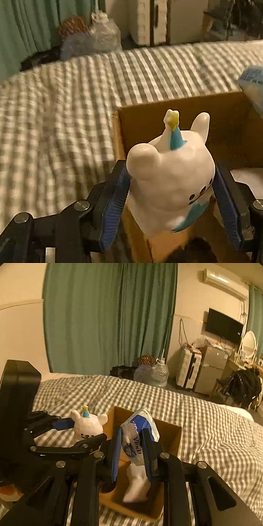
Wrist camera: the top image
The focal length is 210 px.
what is distance of the white bear figurine @ (171, 185) to the camera
In cm, please. 9.2 cm
The surface at (219, 154) is how far from the open cardboard box @ (246, 117) in cm? 6.8 cm
Answer this for the image: the grey checked cover @ (40, 124) closer to the camera than the surface at (146, 151)? No
Please compute the straight-line distance between the grey checked cover @ (40, 124) and the white bear figurine @ (171, 185). In cm, please. 26.0 cm
Which of the surface at (254, 249) or the open cardboard box @ (246, 117) is the shorter distance from the camera? The surface at (254, 249)
Looking at this photo, would you say the surface at (257, 257) is nearer to the camera than the surface at (120, 66)? Yes
Please report the distance between the lens and the surface at (219, 154). In cm, please. 29.3 cm
what depth is the surface at (85, 28) at
In cm, please. 190.5 cm
